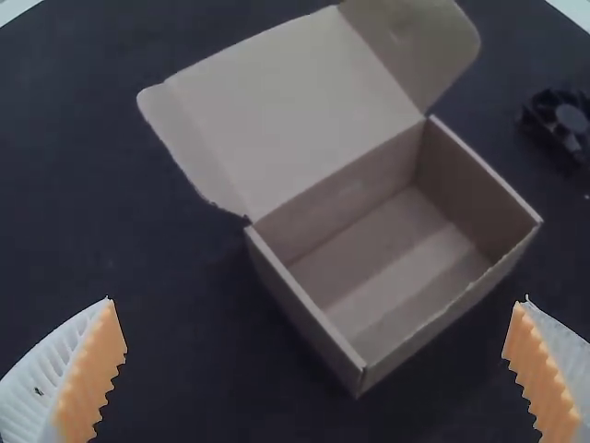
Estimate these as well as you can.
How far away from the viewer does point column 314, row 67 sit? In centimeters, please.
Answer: Roughly 38.1cm
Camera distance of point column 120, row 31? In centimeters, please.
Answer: Roughly 61.4cm
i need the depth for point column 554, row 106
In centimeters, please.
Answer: Roughly 49.1cm
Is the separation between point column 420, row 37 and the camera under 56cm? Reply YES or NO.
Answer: YES
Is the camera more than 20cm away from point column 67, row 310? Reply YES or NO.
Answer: YES
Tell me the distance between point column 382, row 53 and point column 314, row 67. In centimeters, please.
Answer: Roughly 5.9cm
